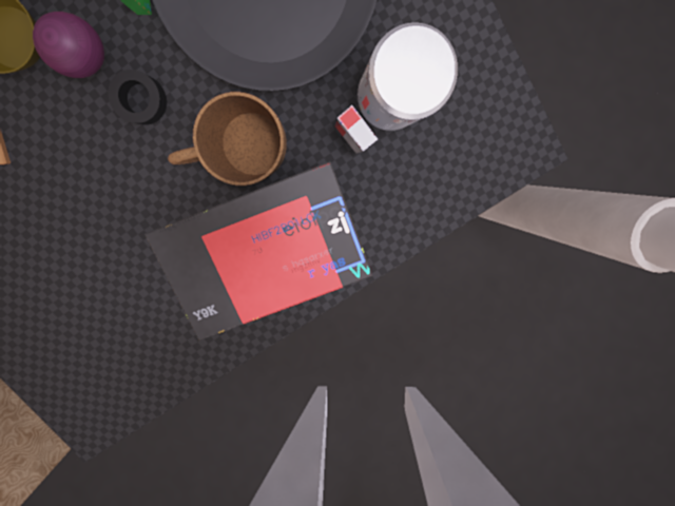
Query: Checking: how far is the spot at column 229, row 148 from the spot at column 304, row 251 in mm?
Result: around 247mm
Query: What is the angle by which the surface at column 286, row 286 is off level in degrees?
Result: around 0 deg
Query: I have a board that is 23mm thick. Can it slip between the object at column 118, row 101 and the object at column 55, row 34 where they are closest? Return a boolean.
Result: false
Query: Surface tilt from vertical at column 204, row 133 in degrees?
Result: around 2 deg
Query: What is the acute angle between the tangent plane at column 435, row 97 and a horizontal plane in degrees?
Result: around 1 deg
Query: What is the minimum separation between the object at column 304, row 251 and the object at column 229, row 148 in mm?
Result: around 7mm
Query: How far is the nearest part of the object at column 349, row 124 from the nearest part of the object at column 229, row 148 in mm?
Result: around 53mm
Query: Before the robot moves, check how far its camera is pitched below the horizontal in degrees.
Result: around 77 deg
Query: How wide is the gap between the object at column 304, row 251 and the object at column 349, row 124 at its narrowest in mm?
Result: around 34mm
